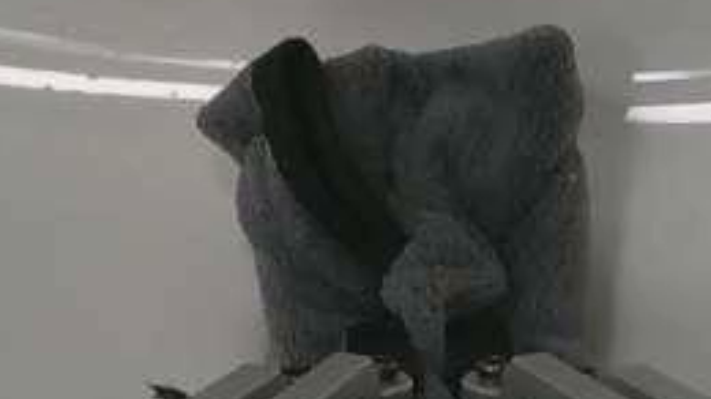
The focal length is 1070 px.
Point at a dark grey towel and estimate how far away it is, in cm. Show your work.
Location: (458, 138)
Edges: (384, 51), (419, 357)
Size in pixels = √((419 - 384)² + (357 - 51)²) = 308 px
Actual size ≈ 6.0 cm
Depth = focal length × actual size / size in pixels = 1070 × 6.0 / 308 = 20.8 cm
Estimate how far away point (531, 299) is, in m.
0.204
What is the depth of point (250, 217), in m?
0.208
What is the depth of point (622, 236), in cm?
22.2
